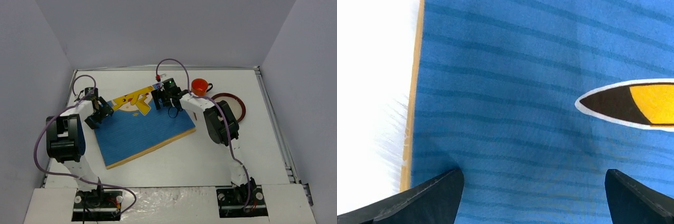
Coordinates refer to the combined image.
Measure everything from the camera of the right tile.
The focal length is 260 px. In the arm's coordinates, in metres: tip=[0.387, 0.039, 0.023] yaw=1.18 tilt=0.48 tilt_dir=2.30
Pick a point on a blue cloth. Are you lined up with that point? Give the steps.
Blue cloth: pixel (532, 199)
Spot straight below the gripper: (532, 170)
Gap right in the image ≈ -0.001 m
Gap up in the image ≈ -0.021 m
Image right, in the arm's axes = (cos(yaw), sin(yaw)) = (cos(1.18), sin(1.18)) = (0.381, 0.925)
Image up, in the arm's axes = (-sin(yaw), cos(yaw)) = (-0.925, 0.381)
Move = gap right · image right + gap up · image up = -0.001 · (0.381, 0.925) + (-0.021) · (-0.925, 0.381) = (0.019, -0.009) m
Target = tip + move = (0.387, 0.039) + (0.019, -0.009) = (0.406, 0.030) m
Length of the move = √(0.019² + (-0.009)²) = 0.021 m
Lined up (within 0.02 m)? 0.021 ≥ 0.02, so no
